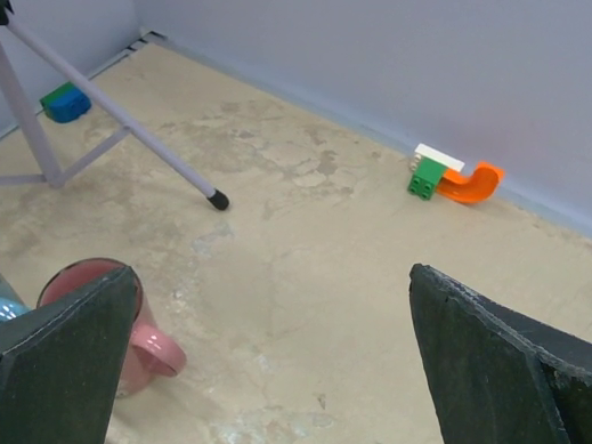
Input: Which one's nearer, the surface at 71,433 or the surface at 136,228? Answer in a sentence.
Output: Comparing how far the surface at 71,433 and the surface at 136,228 are from the camera, the nearer is the surface at 71,433.
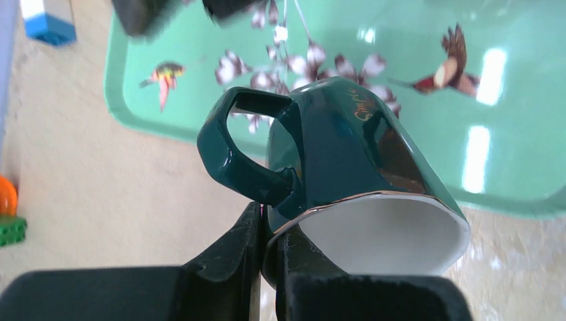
Input: Which one's nearer, the surface at 436,152 or the surface at 75,249? Answer in a sentence.
Output: Comparing how far the surface at 436,152 and the surface at 75,249 are from the camera, the nearer is the surface at 436,152.
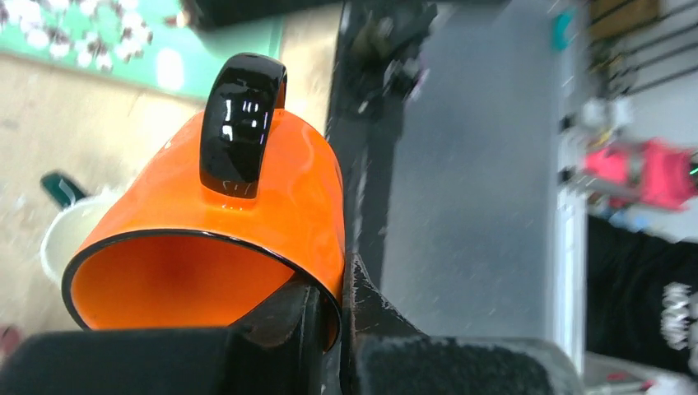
Input: Which one's nearer, the surface at 625,308 or the surface at 143,246? Answer in a sentence.
Output: Comparing how far the surface at 625,308 and the surface at 143,246 are from the camera, the nearer is the surface at 143,246.
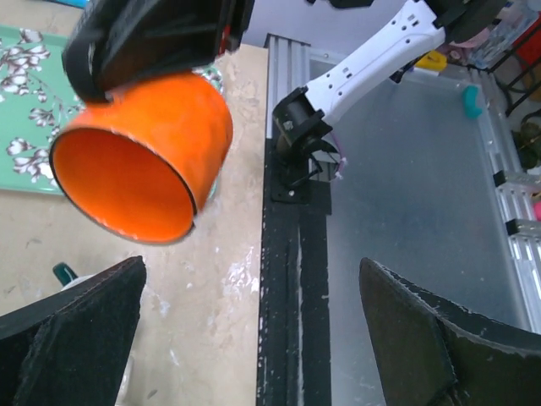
Input: Which one's nearer, the surface at 512,121 or the surface at 532,341? Answer in a sentence.
Output: Comparing how far the surface at 512,121 and the surface at 532,341 are from the camera, the nearer is the surface at 532,341.
